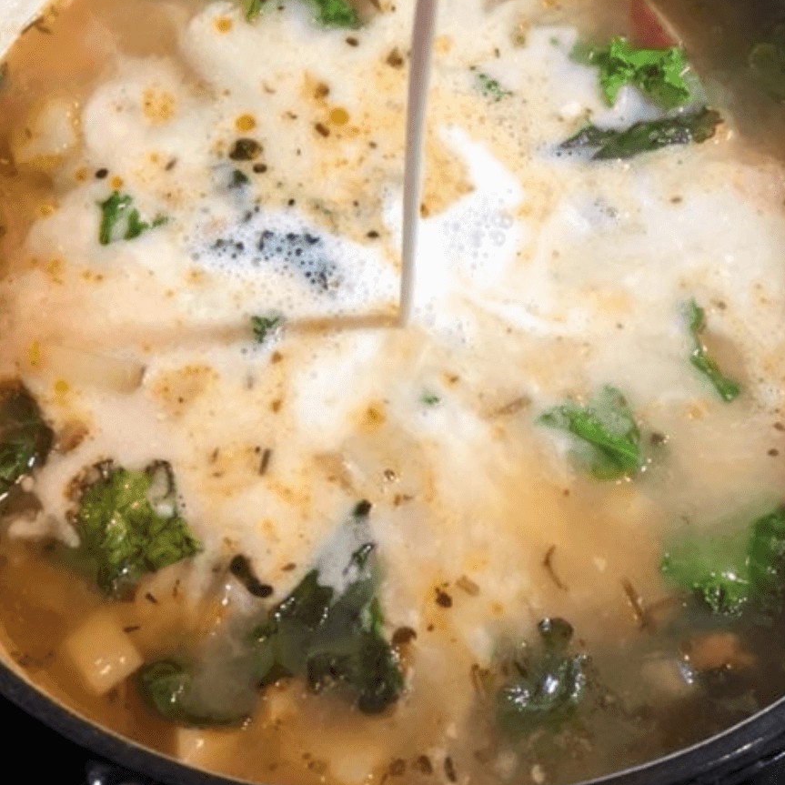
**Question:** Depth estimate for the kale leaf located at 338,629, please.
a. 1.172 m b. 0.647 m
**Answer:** b.

